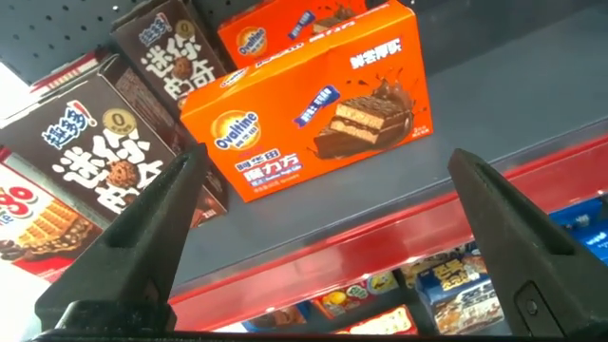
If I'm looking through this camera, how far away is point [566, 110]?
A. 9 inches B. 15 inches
A

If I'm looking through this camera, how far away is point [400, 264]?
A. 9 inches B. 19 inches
A

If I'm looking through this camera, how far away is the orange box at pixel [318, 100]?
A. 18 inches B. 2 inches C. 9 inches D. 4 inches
C

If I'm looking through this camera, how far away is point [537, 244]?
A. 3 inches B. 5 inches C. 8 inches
A

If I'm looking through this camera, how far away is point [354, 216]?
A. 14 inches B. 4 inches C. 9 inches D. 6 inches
C

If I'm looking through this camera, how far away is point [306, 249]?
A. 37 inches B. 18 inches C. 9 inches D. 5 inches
C

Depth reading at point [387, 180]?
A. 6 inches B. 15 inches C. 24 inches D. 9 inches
D

